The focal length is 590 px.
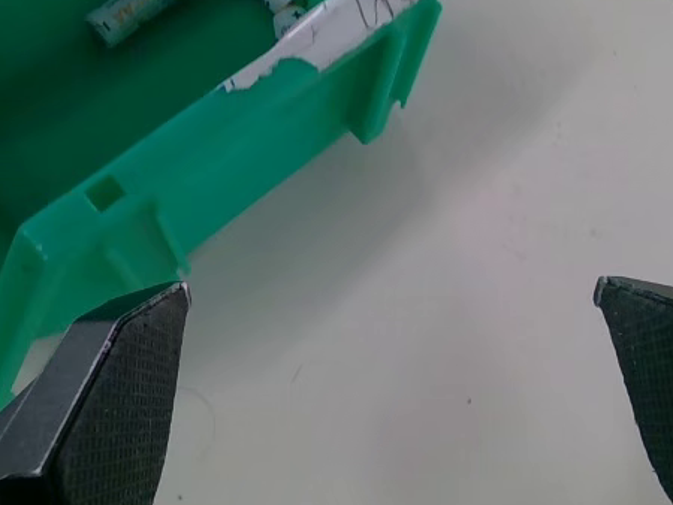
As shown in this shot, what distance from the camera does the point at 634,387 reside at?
91 millimetres

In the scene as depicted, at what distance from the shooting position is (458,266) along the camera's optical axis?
0.201m

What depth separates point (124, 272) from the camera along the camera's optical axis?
0.141m

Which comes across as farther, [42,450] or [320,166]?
[320,166]

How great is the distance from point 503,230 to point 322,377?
8.1 cm

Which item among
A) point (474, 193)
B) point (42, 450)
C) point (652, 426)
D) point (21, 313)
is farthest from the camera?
point (474, 193)

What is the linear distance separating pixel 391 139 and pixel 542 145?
5.6 centimetres

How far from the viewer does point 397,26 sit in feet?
0.522

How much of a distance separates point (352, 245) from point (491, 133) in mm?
69

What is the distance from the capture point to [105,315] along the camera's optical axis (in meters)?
0.076

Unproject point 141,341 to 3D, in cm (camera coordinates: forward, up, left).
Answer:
(7.7, -1.2, 2.6)

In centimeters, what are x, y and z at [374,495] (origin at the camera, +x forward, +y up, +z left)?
(17.0, -7.0, -1.1)

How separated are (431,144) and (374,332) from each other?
2.87 inches

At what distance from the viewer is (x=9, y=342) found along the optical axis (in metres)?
0.129

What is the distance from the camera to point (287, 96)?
13.7 cm

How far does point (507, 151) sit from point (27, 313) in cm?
16.7

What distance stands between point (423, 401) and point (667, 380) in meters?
0.105

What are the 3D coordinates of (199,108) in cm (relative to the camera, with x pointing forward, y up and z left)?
(13.1, 3.2, 3.1)

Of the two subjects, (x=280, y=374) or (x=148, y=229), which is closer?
(x=148, y=229)

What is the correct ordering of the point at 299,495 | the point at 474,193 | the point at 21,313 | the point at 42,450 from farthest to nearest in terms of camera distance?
the point at 474,193 → the point at 299,495 → the point at 21,313 → the point at 42,450

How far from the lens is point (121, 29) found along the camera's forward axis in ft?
0.705

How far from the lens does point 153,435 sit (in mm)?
78
